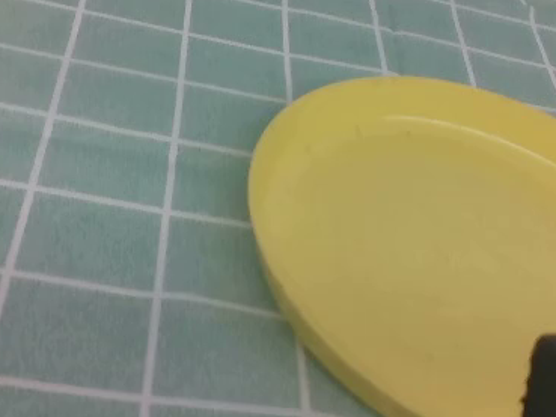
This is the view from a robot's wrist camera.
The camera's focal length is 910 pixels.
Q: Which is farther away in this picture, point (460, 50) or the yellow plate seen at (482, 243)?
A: Looks like point (460, 50).
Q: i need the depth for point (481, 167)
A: Somewhere near 15.6 inches.
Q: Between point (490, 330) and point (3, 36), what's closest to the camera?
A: Point (490, 330) is closer.
